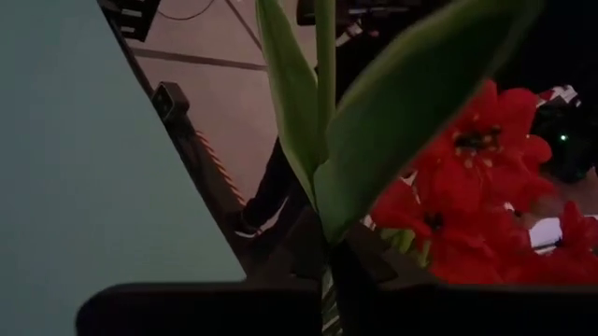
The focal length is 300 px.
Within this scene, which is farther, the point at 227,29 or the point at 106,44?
the point at 227,29

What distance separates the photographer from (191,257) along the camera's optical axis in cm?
36.0

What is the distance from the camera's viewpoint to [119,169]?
14.40 inches

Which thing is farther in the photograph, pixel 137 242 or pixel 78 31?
pixel 78 31

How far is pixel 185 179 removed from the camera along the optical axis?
416mm

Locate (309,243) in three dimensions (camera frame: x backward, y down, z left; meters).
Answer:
(-0.076, 0.018, -0.002)

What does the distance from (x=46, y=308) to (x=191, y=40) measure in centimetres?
226.0

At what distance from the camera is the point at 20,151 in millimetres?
311

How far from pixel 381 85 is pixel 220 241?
36.7 cm

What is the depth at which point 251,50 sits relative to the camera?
2653mm

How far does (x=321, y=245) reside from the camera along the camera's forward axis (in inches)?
3.00

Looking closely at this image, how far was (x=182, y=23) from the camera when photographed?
87.47 inches

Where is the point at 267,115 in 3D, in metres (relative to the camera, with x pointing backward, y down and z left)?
(-2.237, -0.412, 0.246)

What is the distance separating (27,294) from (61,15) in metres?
0.401

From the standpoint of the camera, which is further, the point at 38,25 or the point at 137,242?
the point at 38,25

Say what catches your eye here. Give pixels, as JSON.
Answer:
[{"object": "green stem", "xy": [323, 112]}]

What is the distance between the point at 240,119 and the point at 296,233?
2001 millimetres

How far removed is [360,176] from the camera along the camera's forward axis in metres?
0.079
